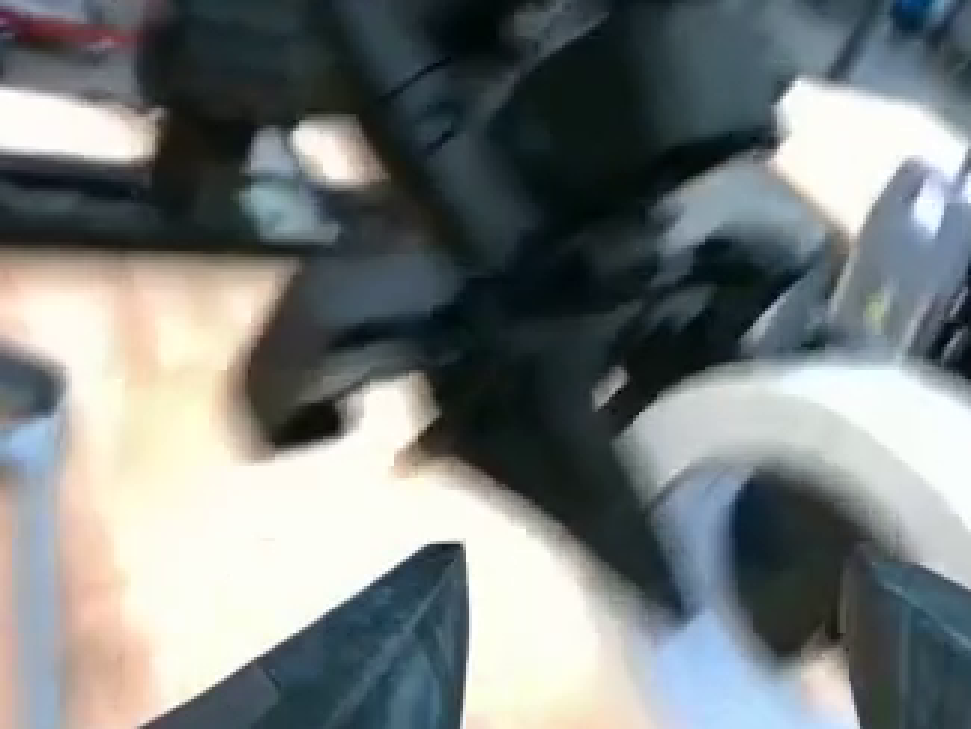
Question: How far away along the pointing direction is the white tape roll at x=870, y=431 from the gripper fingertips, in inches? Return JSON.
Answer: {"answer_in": 3.4}

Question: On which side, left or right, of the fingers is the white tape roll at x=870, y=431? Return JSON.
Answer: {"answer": "right"}

